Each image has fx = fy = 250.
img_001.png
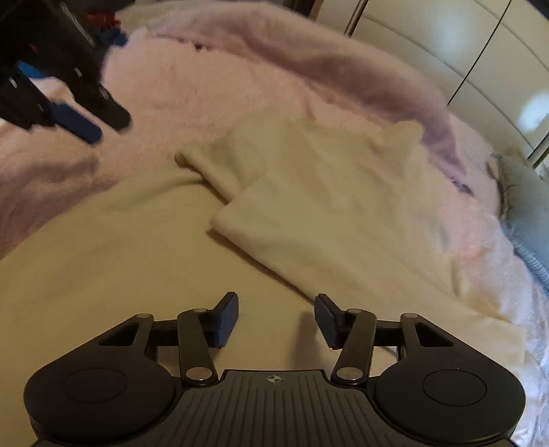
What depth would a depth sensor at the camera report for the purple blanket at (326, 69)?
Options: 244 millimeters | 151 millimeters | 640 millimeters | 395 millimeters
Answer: 395 millimeters
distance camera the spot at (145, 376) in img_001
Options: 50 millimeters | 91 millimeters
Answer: 50 millimeters
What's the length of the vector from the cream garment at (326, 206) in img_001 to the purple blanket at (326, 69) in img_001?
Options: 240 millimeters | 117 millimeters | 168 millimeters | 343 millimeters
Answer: 343 millimeters
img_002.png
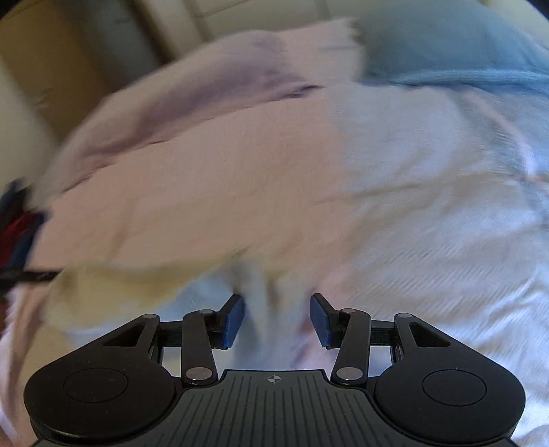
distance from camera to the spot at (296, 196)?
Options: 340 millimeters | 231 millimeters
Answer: 231 millimeters
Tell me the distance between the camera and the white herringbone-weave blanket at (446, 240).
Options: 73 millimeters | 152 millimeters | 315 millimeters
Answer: 152 millimeters
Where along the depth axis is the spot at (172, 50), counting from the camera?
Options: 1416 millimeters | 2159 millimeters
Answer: 1416 millimeters
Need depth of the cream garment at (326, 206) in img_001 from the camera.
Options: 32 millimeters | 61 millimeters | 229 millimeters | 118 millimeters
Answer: 229 millimeters
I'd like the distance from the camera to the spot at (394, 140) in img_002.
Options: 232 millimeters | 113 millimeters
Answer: 232 millimeters
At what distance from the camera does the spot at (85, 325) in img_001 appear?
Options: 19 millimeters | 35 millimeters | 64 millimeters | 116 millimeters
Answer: 116 millimeters
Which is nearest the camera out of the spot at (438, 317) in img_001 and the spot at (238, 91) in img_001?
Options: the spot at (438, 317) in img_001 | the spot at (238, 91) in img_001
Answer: the spot at (438, 317) in img_001
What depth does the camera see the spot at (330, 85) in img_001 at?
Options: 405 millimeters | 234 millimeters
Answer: 405 millimeters
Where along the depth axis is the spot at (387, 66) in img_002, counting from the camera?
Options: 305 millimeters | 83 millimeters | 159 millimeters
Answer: 305 millimeters
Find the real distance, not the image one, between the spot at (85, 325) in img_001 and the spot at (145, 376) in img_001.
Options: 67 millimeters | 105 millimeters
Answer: 105 millimeters
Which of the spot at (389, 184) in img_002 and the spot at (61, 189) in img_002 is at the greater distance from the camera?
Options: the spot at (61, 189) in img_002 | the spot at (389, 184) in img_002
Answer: the spot at (61, 189) in img_002
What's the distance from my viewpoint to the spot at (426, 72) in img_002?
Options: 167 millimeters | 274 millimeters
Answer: 274 millimeters
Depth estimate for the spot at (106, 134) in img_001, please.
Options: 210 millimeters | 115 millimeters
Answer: 210 millimeters
